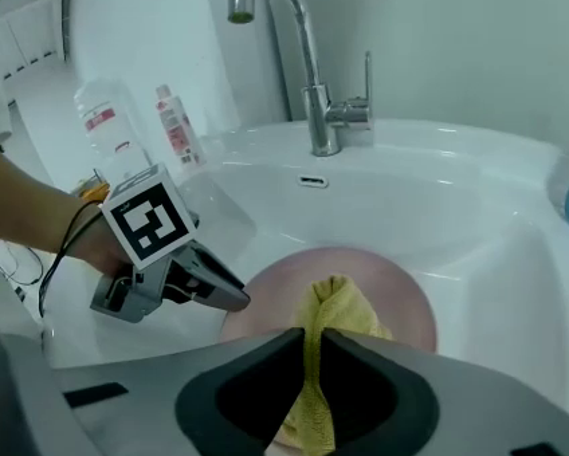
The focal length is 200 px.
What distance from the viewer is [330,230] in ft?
1.040

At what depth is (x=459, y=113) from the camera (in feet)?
0.909

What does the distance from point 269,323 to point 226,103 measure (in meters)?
0.497

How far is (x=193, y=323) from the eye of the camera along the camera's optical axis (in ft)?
0.968

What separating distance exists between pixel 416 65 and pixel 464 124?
0.151 metres

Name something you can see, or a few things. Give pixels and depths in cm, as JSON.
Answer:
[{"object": "crumpled yellow cloth", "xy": [332, 298], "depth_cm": 11.9}, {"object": "chrome faucet", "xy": [320, 109], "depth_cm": 26.3}]

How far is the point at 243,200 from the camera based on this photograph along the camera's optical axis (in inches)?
16.82

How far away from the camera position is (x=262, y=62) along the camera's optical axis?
45.0 centimetres

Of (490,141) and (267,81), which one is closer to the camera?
(490,141)

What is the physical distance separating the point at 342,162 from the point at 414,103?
0.815 ft

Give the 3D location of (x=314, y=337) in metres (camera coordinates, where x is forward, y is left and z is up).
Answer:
(0.106, -0.016, -0.062)

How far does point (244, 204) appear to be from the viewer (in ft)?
1.411

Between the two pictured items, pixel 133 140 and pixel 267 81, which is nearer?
pixel 267 81

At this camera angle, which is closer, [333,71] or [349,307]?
[349,307]

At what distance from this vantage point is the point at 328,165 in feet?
0.922

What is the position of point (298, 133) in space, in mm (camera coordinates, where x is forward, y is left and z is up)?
(372, -24, 183)

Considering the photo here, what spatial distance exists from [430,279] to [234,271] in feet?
1.041

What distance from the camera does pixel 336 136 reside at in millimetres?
291
